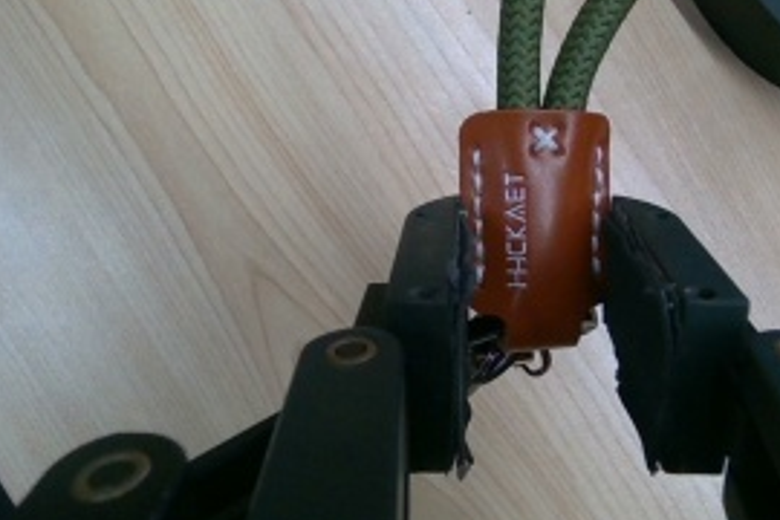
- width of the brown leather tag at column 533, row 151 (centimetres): 1.9
